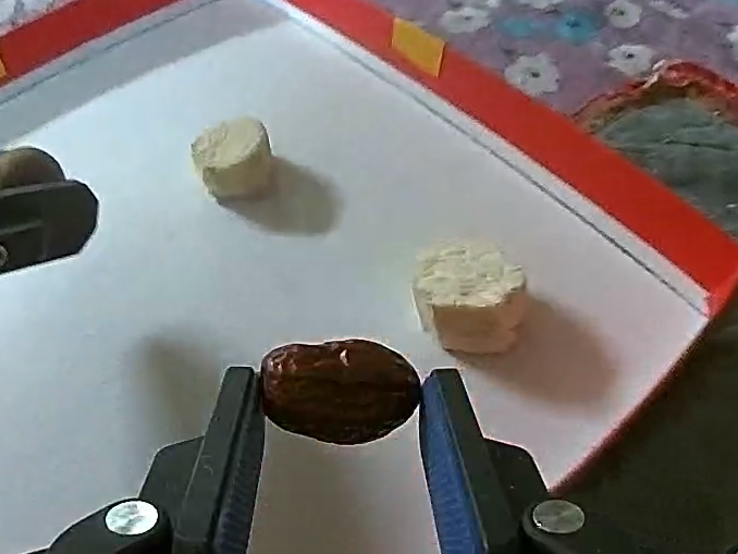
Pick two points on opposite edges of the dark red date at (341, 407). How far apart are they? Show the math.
Real size ≈ 2.0 cm
Edge pixels: (337, 339), (344, 446)
Size in pixels = √((344 − 337)² + (446 − 339)²) = 107 px
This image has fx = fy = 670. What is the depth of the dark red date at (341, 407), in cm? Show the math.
Distance from the camera = focal length × real size / size in pixels = 670 × 2.0 / 107 = 12.5 cm
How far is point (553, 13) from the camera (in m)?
0.277
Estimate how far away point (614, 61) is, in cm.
25.1
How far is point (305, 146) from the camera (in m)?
0.223
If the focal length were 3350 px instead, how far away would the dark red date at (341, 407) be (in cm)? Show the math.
Distance from the camera = focal length × real size / size in pixels = 3350 × 2.0 / 107 = 62.6 cm
